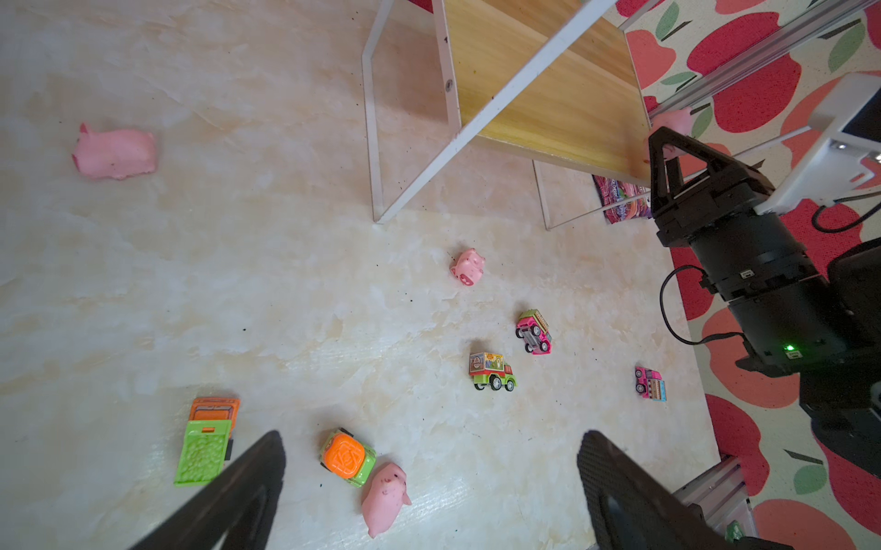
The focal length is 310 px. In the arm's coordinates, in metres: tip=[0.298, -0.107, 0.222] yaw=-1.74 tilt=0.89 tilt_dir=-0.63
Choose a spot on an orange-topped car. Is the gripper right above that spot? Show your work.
Orange-topped car: pixel (347, 457)
Where the gripper would land: (315, 398)
Offset right in the picture ~ 0.022 m
Offset up in the picture ~ -0.039 m
Picture right, in the arm's axes = (cos(yaw), sin(yaw)) = (cos(-1.74), sin(-1.74)) = (-0.168, -0.986)
Picture up, in the arm's axes = (-sin(yaw), cos(yaw)) = (0.986, -0.168)
Move = offset right * picture right + offset up * picture up = 0.022 * (-0.168, -0.986) + (-0.039) * (0.986, -0.168) = (-0.042, -0.015) m
Target = tip + move = (0.298, -0.107) + (-0.042, -0.015) = (0.256, -0.122) m
Length of the move = sqrt((-0.042)**2 + (-0.015)**2) = 0.045 m
Lined up (within 0.02 m)? 0.045 >= 0.02, so no
